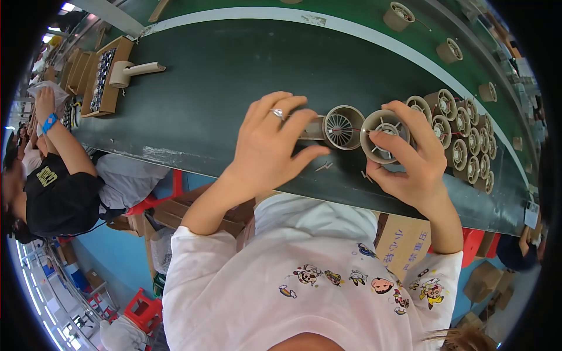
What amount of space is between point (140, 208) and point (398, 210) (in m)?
1.005

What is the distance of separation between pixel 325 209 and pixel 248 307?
278 mm

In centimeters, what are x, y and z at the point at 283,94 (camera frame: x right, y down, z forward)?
(0.7, -10.3, 19.3)

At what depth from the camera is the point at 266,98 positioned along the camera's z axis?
18.5cm

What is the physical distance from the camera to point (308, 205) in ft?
1.364

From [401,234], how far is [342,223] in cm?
45.9

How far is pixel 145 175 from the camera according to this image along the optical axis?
608 millimetres

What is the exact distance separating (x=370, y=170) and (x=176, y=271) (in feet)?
0.963

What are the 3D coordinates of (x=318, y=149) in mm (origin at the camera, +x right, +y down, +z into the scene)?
(49, -39, 207)

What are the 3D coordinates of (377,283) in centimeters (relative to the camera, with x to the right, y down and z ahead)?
(14.1, 14.3, 19.7)

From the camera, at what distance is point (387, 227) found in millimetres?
605

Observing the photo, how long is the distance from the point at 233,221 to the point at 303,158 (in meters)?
0.507

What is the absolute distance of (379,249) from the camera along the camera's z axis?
2.041 ft

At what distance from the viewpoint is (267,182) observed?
0.204 m

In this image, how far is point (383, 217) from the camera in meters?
0.610

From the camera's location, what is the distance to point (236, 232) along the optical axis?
1.875ft

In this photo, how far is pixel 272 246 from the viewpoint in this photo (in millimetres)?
286
